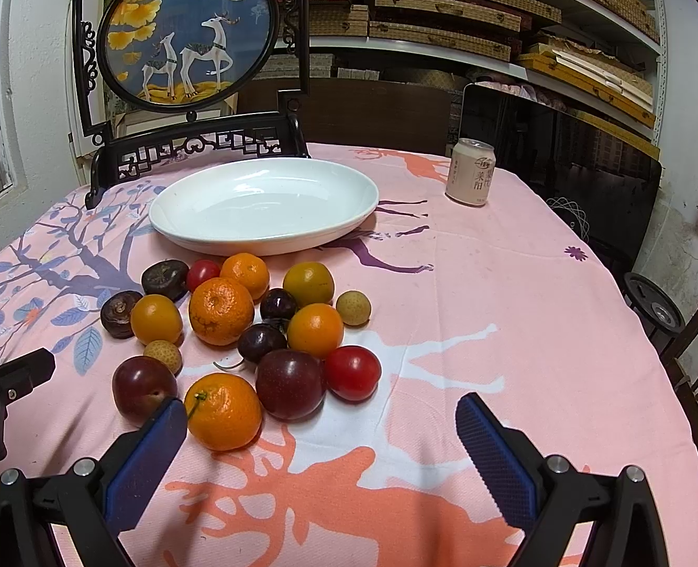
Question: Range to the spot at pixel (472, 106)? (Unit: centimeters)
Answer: Approx. 94 centimeters.

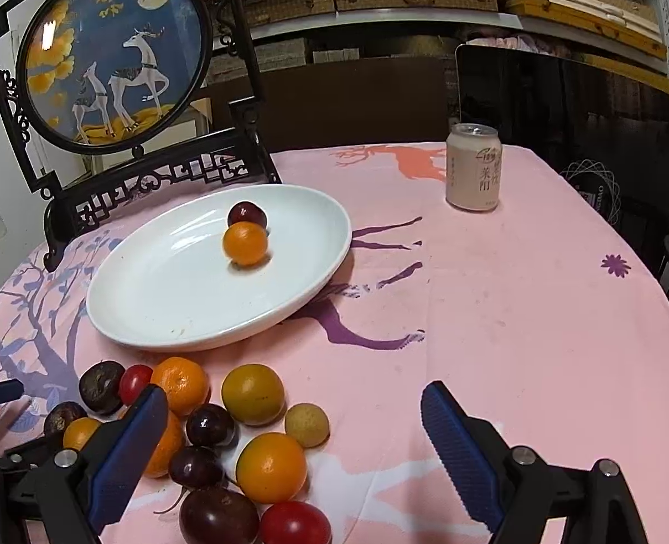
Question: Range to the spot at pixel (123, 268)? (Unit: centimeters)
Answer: Approx. 32 centimeters.

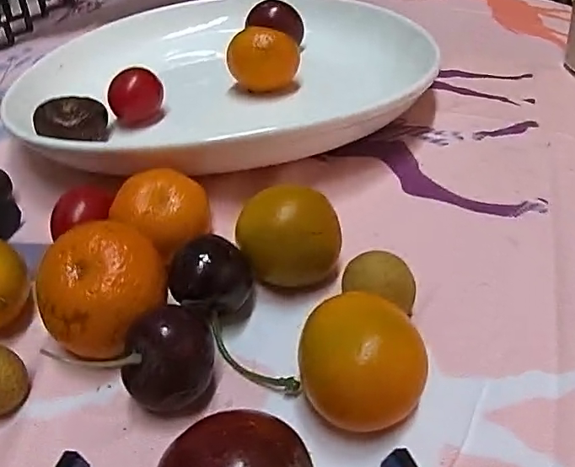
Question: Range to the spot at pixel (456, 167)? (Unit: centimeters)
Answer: Approx. 24 centimeters.

